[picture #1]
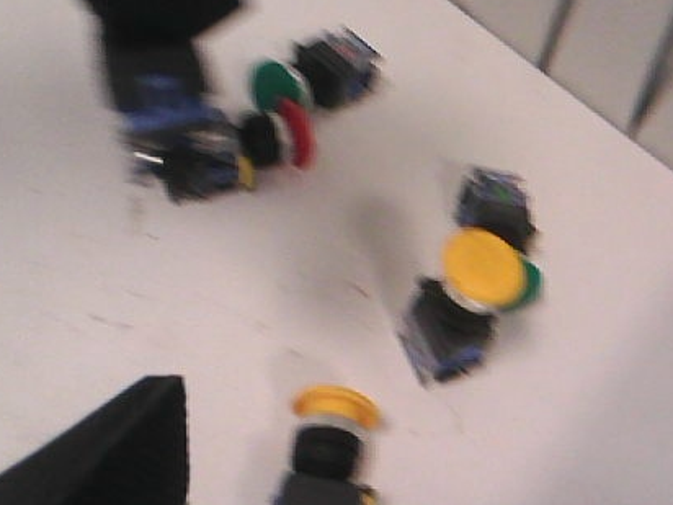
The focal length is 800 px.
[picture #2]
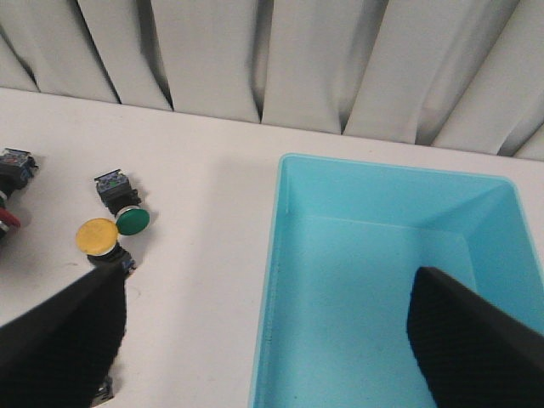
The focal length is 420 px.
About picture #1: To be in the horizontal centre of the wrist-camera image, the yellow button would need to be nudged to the left.
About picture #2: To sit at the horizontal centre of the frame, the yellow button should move right.
